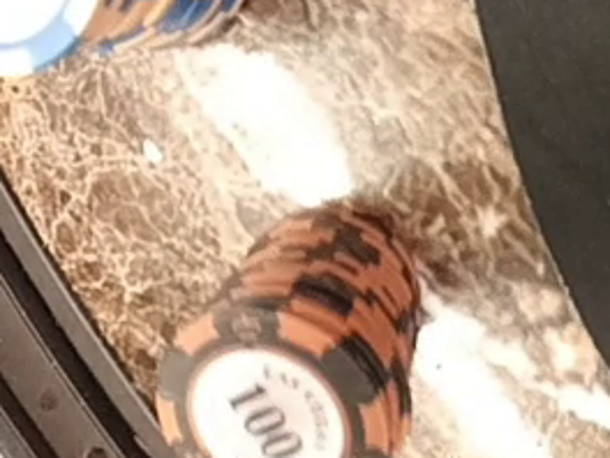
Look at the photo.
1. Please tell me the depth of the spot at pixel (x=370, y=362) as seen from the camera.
The depth is 4.8 in.
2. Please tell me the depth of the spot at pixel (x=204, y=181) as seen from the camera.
The depth is 7.0 in.
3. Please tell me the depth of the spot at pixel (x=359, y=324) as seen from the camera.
The depth is 4.9 in.
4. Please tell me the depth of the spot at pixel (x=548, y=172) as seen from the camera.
The depth is 6.0 in.
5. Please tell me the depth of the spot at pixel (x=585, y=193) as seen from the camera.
The depth is 6.0 in.
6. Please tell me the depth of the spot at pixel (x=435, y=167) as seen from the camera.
The depth is 6.4 in.
